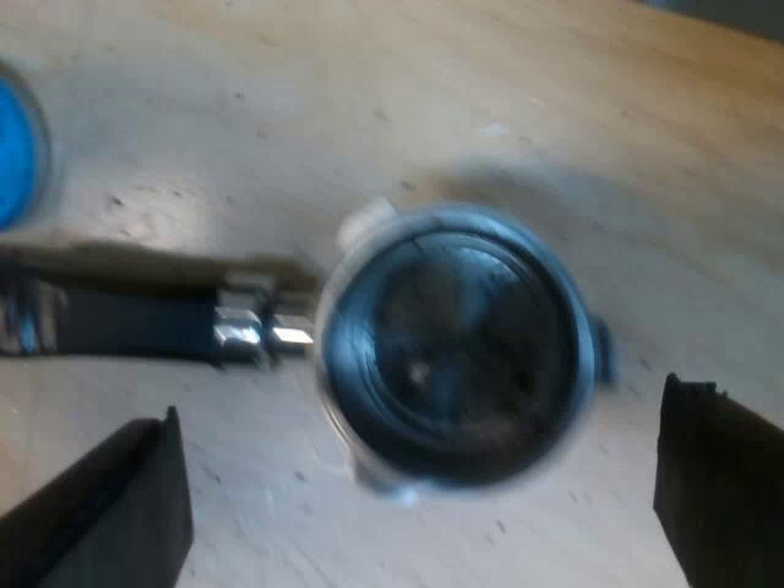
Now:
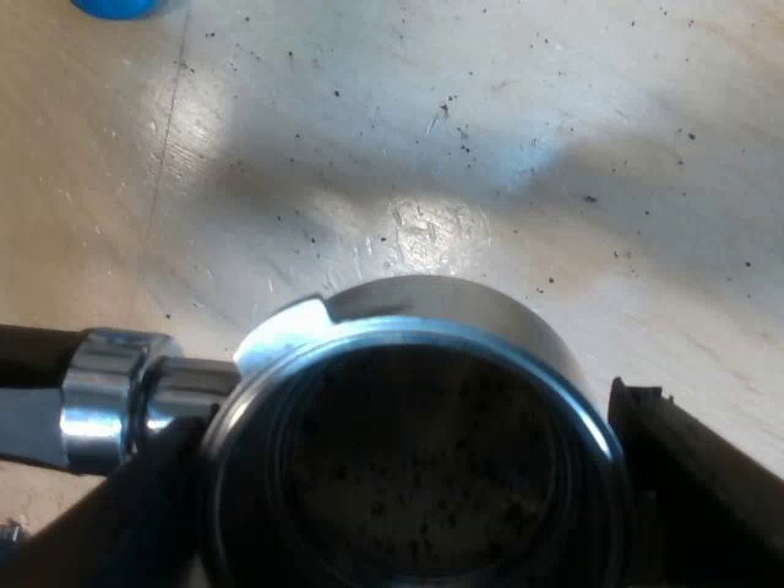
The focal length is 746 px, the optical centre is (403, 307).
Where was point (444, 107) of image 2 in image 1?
hidden
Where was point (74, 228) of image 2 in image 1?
out of view
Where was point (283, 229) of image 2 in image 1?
hidden
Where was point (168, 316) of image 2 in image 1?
hidden
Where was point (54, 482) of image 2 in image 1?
out of view
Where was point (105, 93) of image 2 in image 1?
out of view
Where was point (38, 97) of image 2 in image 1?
out of view
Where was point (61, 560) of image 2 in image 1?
on the gripper
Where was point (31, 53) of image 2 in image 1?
out of view
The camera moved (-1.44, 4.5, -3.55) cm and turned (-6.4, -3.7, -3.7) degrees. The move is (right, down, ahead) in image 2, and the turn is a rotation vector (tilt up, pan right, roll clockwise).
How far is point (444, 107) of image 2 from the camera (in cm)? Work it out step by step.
In image 1: hidden, so can't triangulate
Depth ~ 23.8 cm
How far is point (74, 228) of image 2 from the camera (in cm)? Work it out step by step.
In image 1: out of view, so can't triangulate
Depth ~ 29.7 cm
